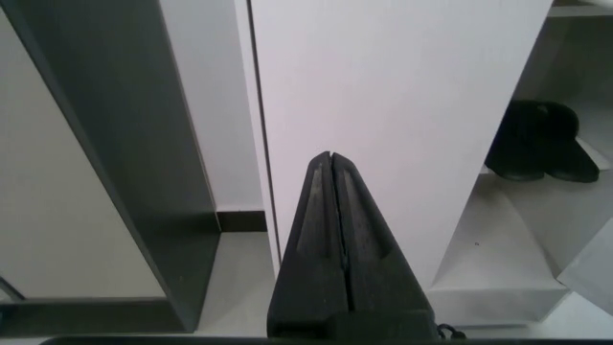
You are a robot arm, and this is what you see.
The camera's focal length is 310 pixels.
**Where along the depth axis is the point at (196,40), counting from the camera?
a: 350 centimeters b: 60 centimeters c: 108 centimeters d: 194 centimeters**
b: 60 centimeters

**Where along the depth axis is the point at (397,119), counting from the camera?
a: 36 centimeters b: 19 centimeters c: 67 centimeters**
a: 36 centimeters

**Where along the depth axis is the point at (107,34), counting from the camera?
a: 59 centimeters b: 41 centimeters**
b: 41 centimeters

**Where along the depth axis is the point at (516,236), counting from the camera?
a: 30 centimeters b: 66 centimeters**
b: 66 centimeters

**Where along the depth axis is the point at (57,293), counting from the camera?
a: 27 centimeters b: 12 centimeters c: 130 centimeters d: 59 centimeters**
d: 59 centimeters

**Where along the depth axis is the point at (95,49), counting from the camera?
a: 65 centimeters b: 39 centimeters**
b: 39 centimeters

